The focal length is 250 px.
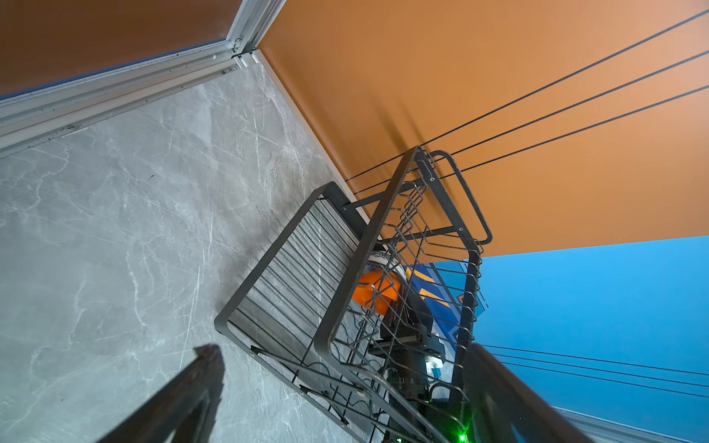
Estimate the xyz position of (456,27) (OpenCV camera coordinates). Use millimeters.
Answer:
(153, -245, 341)

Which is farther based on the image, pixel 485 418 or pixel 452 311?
pixel 452 311

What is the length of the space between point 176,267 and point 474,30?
1.630 ft

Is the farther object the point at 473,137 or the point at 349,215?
the point at 349,215

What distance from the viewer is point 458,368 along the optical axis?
0.985 feet

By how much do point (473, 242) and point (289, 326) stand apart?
12.89 inches

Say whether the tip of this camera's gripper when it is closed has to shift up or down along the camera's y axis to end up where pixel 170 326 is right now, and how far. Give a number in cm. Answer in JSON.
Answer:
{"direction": "down", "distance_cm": 7.8}

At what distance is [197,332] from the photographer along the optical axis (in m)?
0.331

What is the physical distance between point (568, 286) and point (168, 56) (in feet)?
2.730

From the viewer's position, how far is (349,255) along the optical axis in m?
0.544

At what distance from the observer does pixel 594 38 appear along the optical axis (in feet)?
0.944

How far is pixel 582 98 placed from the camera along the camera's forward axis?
323mm

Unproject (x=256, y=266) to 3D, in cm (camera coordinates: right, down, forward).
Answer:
(-13.2, 6.7, 36.6)

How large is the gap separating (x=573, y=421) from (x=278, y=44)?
1.169m

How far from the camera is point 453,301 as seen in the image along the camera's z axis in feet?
2.227

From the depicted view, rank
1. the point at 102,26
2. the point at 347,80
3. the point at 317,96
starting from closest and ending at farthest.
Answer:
the point at 102,26 < the point at 347,80 < the point at 317,96

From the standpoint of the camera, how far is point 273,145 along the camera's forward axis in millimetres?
469

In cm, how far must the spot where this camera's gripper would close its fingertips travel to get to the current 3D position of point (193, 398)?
4.9

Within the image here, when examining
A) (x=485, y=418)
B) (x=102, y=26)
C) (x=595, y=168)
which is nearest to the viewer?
(x=485, y=418)

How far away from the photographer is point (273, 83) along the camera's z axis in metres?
0.495

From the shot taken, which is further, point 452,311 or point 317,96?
point 452,311

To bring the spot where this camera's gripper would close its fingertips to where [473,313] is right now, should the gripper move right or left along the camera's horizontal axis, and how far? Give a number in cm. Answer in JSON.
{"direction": "right", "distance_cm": 17.5}

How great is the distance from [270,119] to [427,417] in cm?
49.4

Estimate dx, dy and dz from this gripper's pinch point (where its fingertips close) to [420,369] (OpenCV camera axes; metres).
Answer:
(0.104, 0.146, 0.248)

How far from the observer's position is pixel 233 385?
1.140 feet

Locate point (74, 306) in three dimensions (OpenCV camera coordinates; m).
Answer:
(-0.286, 0.088, 0.261)

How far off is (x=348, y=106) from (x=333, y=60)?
78 mm
